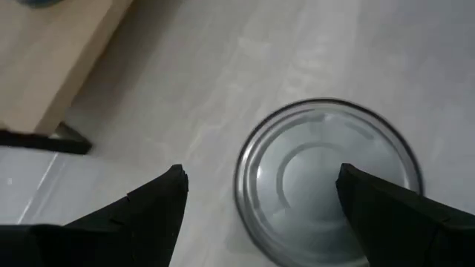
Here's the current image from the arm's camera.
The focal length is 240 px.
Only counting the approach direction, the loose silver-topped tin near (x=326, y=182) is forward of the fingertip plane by 1.0 centimetres.
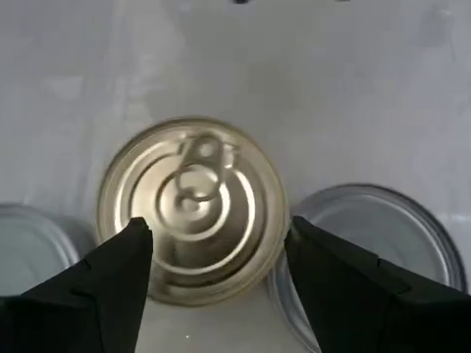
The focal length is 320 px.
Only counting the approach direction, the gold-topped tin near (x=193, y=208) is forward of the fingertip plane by 4.0 centimetres.
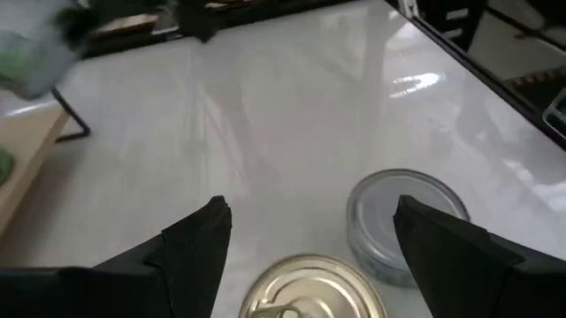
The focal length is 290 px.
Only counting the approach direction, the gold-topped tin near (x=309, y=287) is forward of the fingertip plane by 4.2 centimetres.
